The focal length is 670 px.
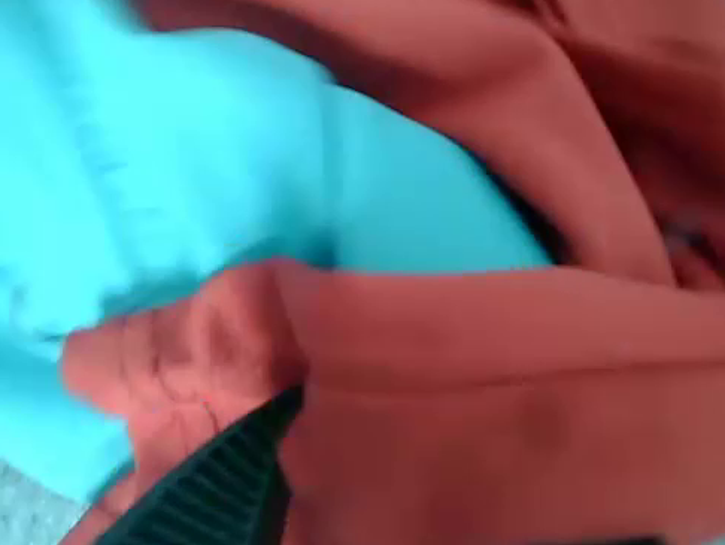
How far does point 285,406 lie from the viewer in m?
0.120

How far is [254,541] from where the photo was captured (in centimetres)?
9.4

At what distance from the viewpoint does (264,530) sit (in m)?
0.098

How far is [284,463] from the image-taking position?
11.0 centimetres

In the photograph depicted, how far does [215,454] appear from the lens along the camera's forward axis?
107 millimetres

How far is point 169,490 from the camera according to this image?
0.097 meters

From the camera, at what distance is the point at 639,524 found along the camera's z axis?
0.295ft
